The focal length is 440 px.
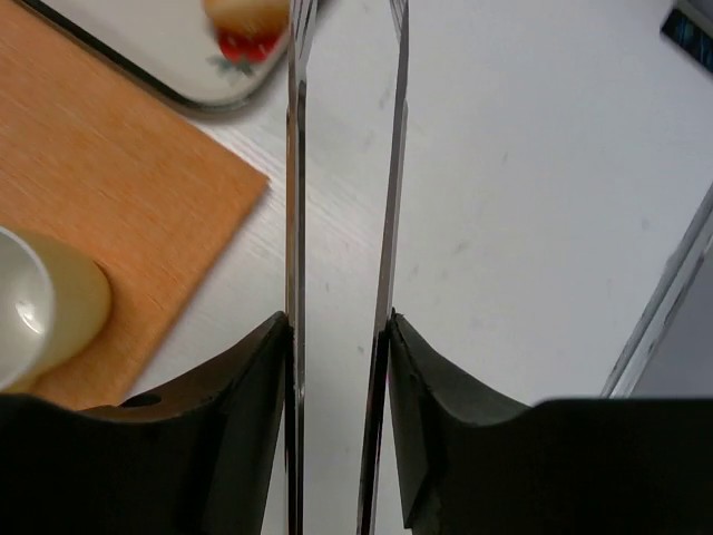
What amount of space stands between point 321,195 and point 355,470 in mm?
203

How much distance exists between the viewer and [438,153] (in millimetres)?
333

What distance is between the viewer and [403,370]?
10.0 centimetres

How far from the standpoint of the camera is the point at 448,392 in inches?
3.21

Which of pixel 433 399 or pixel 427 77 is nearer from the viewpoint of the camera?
pixel 433 399

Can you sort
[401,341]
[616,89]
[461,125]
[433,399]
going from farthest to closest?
[616,89] → [461,125] → [401,341] → [433,399]

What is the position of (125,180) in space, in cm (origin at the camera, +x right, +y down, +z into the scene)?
(-15.2, -6.2, 28.3)

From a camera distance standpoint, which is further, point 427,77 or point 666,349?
point 666,349

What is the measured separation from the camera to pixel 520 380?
0.344 m

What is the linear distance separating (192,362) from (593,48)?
0.400m

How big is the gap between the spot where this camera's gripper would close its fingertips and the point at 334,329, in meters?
0.171

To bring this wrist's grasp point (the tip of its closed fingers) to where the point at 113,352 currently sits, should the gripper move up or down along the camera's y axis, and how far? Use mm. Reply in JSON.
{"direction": "down", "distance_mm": 35}

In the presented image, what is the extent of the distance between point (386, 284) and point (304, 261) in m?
0.062

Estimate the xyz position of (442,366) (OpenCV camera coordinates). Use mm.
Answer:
(19, 21, 98)

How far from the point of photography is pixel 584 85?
0.355m

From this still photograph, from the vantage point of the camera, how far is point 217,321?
0.303 metres

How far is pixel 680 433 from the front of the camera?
0.108ft

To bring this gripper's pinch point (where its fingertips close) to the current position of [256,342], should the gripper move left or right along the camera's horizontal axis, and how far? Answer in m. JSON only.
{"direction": "left", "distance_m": 0.019}

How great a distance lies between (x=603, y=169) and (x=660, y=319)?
5.49 inches

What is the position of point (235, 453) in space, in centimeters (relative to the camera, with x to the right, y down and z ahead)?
(-2.3, 3.4, 8.2)

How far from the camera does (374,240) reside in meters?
0.324

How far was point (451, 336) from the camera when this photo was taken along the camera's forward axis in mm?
334

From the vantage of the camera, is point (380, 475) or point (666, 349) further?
point (666, 349)

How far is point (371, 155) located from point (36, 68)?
0.734 ft

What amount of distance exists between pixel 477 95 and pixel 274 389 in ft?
0.991

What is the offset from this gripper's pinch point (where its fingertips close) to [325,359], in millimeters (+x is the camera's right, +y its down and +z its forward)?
(-16, 45, 167)

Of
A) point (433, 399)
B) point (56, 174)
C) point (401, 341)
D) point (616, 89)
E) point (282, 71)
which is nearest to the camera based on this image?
point (433, 399)
